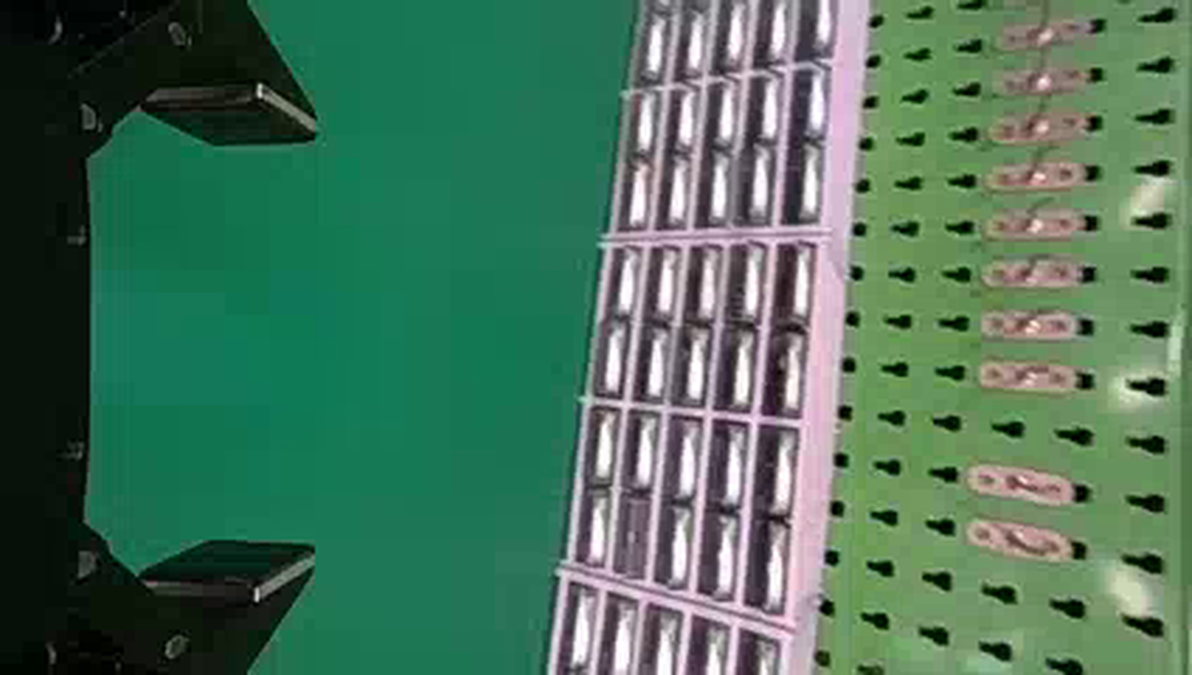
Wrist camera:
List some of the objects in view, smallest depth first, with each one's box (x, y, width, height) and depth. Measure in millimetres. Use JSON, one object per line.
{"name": "shiny metal part", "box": [762, 523, 28, 90], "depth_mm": 500}
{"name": "green pegboard", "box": [818, 0, 371, 675], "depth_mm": 555}
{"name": "shiny metal part", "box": [672, 419, 31, 82], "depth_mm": 555}
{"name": "shiny metal part", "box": [590, 411, 28, 73], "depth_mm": 592}
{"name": "shiny metal part", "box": [649, 248, 31, 70], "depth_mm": 592}
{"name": "shiny metal part", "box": [599, 323, 31, 74], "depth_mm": 599}
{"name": "shiny metal part", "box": [666, 158, 26, 70], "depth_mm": 604}
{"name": "shiny metal part", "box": [613, 248, 31, 67], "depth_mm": 614}
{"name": "shiny metal part", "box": [627, 163, 25, 68], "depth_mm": 625}

